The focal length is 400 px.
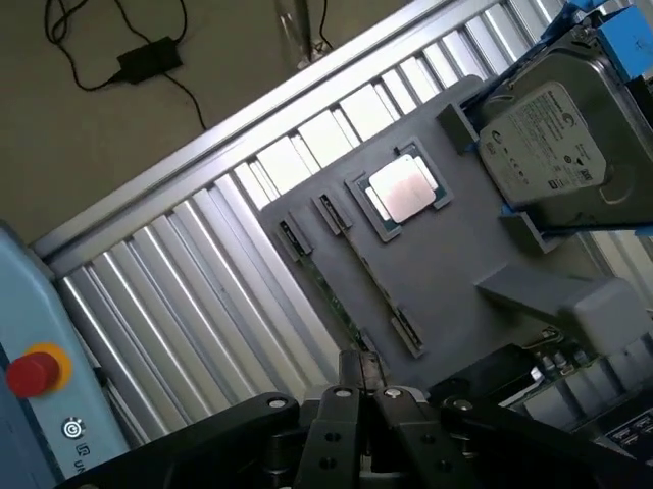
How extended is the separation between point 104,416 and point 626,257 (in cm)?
42.8

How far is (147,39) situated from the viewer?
1151 mm

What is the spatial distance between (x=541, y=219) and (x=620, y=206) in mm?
77

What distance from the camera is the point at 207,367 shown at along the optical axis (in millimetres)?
333

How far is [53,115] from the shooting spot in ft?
3.84

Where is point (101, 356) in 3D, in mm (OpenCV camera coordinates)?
(-187, 90, 333)

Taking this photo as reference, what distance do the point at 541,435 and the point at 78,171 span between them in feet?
4.47

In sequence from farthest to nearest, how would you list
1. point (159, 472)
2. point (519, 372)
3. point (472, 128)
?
point (472, 128) → point (519, 372) → point (159, 472)

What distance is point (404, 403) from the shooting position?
10.5cm

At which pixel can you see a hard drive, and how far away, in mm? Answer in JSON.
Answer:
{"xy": [556, 143], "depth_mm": 220}

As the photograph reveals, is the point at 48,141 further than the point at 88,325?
Yes

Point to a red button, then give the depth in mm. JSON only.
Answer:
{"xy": [31, 372], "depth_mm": 269}

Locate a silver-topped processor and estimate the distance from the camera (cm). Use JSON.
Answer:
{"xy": [405, 189], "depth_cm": 30.3}

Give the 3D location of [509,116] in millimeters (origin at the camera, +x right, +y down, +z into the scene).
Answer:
(113, -82, 245)

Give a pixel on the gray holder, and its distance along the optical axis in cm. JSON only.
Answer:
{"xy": [480, 246], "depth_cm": 31.8}

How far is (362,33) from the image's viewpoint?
32.1 centimetres

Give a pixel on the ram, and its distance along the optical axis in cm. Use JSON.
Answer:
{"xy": [329, 295], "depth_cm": 31.4}

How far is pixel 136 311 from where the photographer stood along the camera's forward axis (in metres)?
0.33

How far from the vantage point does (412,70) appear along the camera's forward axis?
1.057ft

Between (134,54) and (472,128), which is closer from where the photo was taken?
(472,128)

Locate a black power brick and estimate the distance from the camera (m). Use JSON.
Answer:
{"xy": [148, 61], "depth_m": 1.140}

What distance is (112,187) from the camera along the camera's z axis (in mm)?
1173

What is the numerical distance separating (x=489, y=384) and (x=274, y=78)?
3.554ft
